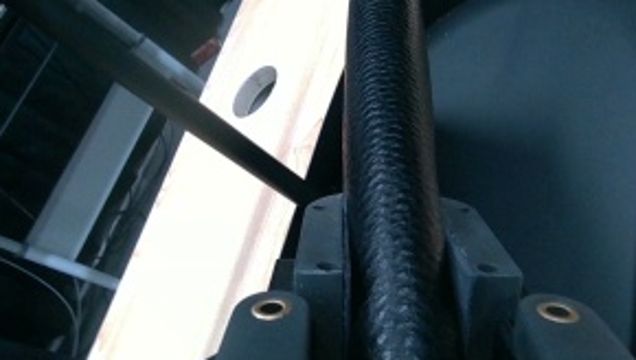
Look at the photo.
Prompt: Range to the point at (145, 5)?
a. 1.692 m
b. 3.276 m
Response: a. 1.692 m

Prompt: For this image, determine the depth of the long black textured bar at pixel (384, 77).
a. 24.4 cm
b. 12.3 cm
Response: b. 12.3 cm

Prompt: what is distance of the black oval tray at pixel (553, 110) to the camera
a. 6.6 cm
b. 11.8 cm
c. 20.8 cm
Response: c. 20.8 cm

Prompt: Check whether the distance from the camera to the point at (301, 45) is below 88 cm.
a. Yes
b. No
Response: a. Yes

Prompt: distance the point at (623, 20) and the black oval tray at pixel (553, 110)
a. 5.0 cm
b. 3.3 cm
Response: a. 5.0 cm

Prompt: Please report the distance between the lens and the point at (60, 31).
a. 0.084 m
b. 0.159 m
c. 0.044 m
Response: b. 0.159 m

